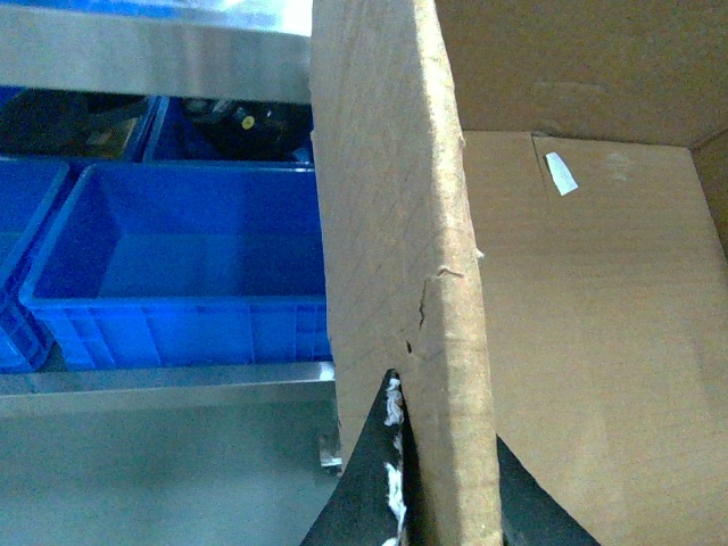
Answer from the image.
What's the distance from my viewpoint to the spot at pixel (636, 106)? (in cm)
~30.6 cm
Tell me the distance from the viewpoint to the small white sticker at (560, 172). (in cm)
~32.3 cm
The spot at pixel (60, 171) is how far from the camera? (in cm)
~77.7 cm
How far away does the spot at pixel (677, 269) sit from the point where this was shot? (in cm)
~32.3 cm
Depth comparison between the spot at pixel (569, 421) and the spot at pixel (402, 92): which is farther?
the spot at pixel (569, 421)
